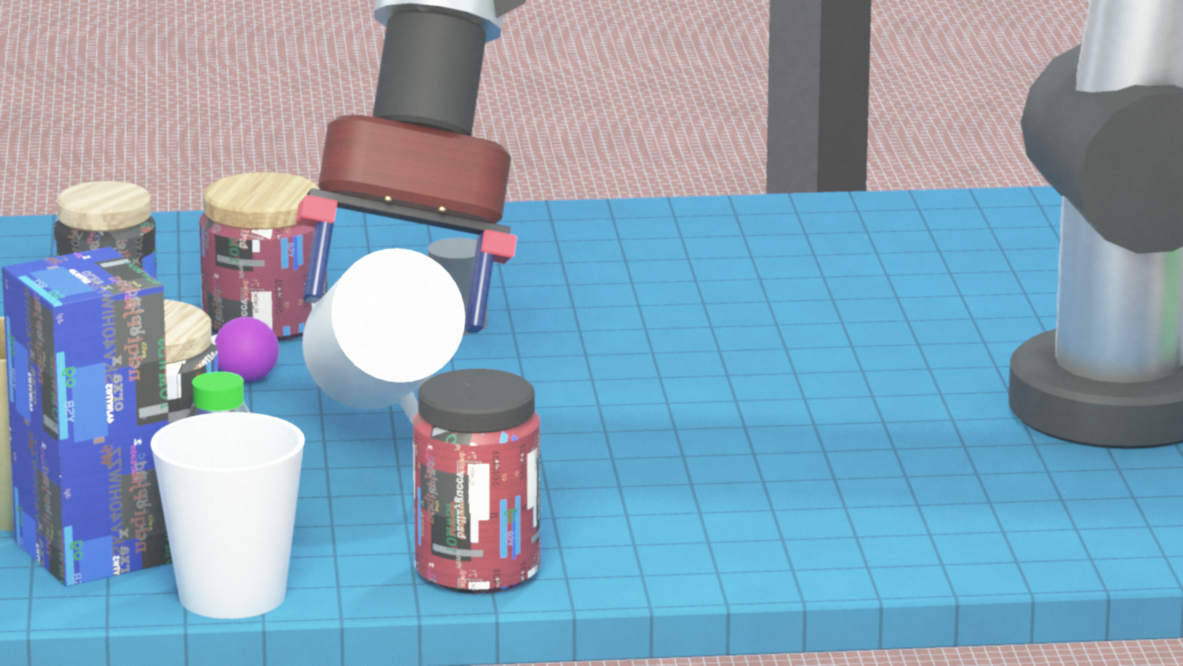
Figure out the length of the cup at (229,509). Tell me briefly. Maybe 12cm.
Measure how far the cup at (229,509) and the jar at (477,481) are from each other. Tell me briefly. They're about 14cm apart.
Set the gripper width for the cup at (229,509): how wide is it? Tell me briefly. 7cm, roughly.
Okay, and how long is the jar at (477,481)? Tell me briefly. Around 13cm long.
